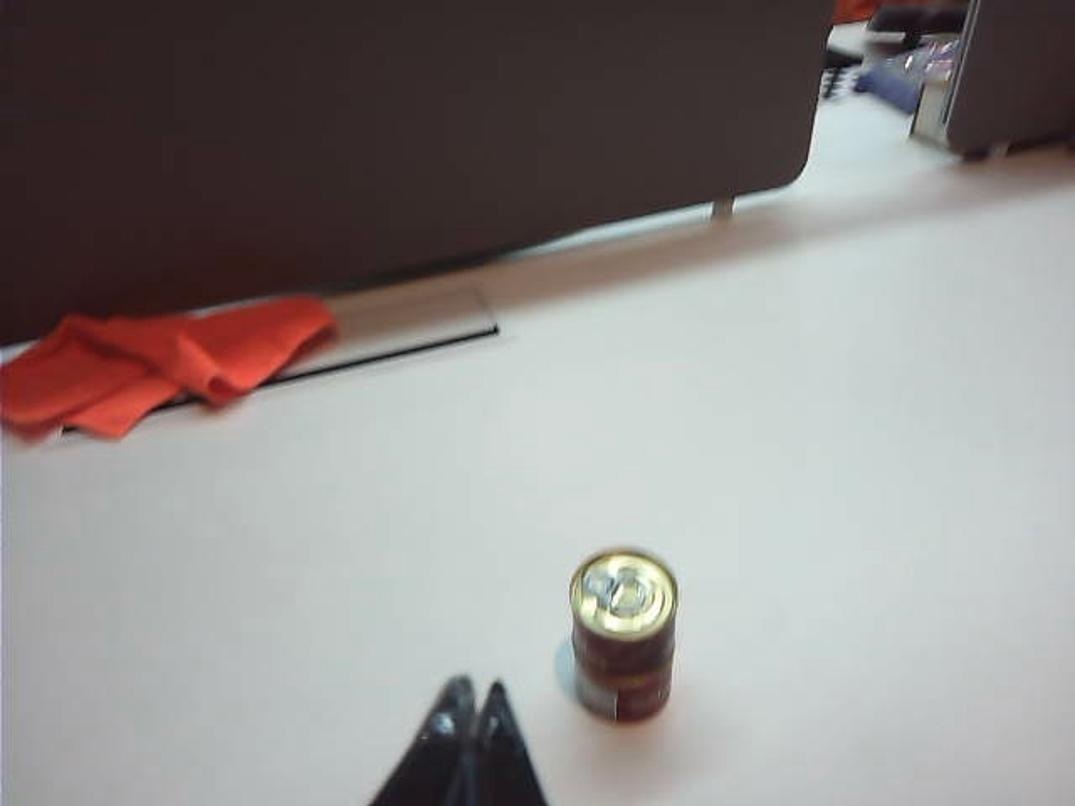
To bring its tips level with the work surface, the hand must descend 29.2 cm.
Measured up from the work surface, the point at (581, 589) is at 7.2 cm.
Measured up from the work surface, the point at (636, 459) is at 0.0 cm.
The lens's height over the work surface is 37.9 cm.
